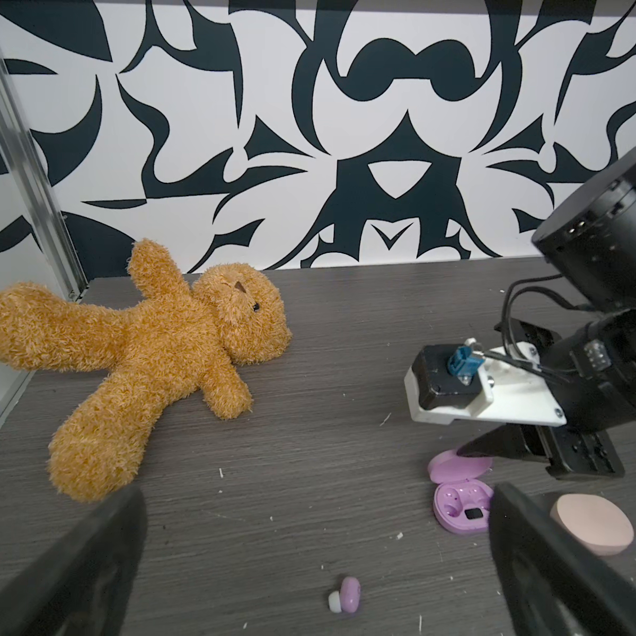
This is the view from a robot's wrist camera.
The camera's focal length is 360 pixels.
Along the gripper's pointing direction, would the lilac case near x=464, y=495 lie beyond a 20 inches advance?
No.

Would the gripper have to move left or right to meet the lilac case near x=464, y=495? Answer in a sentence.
The lilac case near x=464, y=495 is positioned to the gripper's right.

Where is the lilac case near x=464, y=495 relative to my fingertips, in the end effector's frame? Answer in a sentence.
Move 5.6 inches to the right, 8.2 inches down and 6.2 inches forward.

